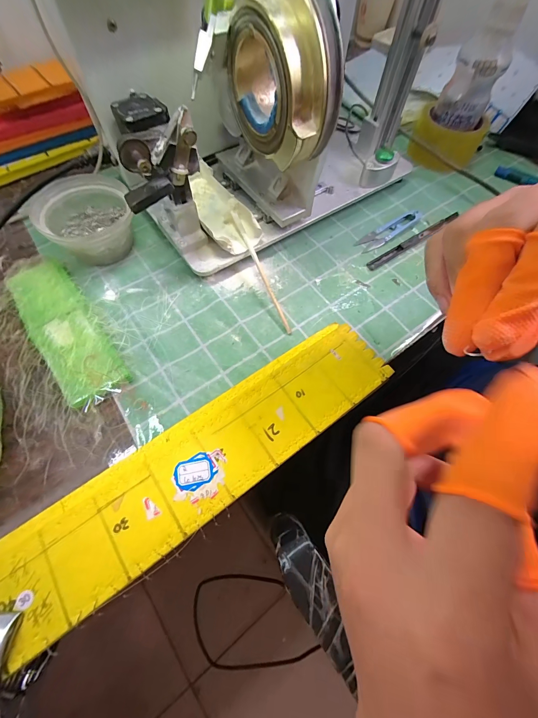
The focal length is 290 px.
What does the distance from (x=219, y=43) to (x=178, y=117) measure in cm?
7.5

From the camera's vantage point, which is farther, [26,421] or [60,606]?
[26,421]

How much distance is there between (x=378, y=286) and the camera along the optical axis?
345 millimetres

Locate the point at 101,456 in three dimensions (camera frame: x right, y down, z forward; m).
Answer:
(-0.145, 0.084, 0.254)

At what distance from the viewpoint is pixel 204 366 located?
11.54 inches

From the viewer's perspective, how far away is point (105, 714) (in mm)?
716

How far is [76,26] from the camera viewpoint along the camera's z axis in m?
0.250

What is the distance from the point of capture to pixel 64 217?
332mm

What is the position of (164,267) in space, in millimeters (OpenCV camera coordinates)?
(-123, -107, 346)

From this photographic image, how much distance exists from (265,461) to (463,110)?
52.0 centimetres

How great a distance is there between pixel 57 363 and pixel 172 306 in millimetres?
121

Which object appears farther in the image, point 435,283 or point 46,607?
point 46,607

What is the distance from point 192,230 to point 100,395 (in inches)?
7.81

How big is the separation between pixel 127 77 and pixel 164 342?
0.879ft

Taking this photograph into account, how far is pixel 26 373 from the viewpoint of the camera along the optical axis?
278 mm

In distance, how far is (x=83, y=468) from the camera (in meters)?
0.249

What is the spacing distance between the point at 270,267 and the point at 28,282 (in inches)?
10.35

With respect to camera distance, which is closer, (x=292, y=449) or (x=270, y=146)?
(x=292, y=449)

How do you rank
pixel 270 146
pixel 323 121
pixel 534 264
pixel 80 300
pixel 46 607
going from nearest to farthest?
pixel 534 264 → pixel 46 607 → pixel 323 121 → pixel 270 146 → pixel 80 300

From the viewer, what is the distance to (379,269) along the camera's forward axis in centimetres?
35.9

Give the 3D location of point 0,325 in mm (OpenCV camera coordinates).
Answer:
(-274, -34, 301)

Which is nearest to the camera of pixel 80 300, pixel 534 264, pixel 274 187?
pixel 534 264

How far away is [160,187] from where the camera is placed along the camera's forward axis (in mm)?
253
